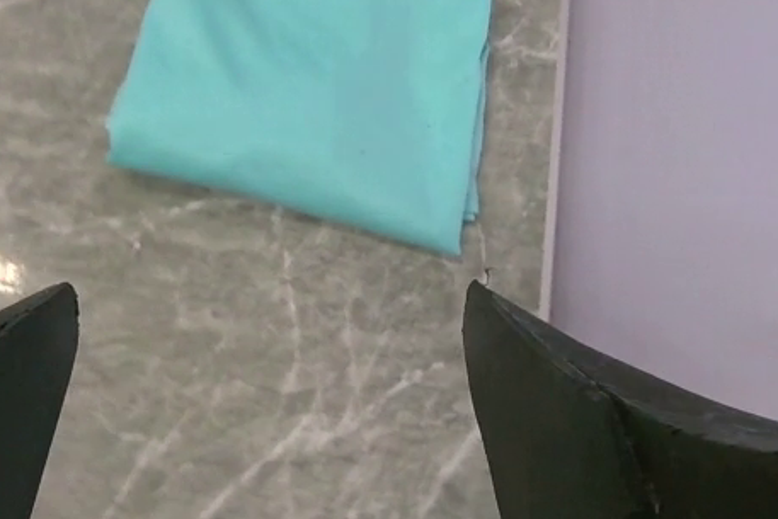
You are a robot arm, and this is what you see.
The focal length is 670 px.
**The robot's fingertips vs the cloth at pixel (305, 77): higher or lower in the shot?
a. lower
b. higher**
a

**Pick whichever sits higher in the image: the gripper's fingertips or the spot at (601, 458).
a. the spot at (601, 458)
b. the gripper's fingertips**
b

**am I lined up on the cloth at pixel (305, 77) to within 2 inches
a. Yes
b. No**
b

